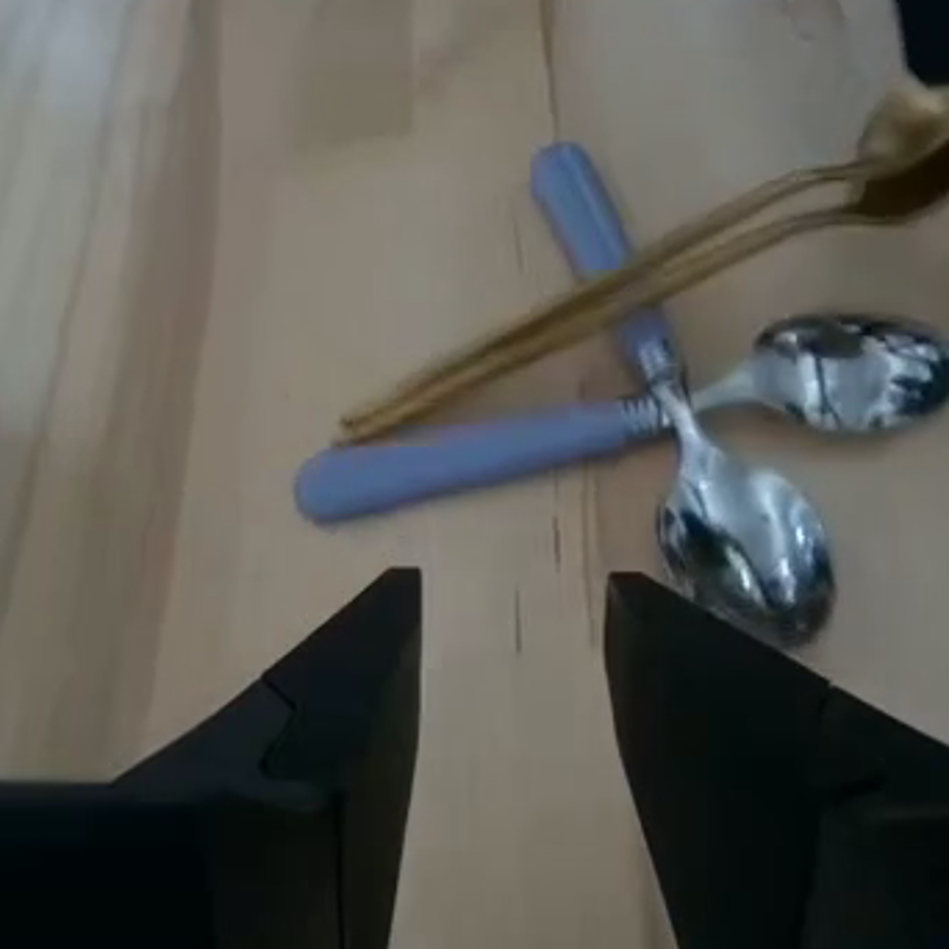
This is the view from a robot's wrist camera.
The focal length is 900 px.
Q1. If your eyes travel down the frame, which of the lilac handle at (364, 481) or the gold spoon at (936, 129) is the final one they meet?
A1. the lilac handle

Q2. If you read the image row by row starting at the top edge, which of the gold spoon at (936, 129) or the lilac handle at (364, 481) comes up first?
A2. the gold spoon

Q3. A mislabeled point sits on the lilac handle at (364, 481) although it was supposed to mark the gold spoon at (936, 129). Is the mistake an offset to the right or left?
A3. left

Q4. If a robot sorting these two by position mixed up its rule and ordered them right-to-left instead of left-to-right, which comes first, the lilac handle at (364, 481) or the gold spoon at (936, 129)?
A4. the gold spoon

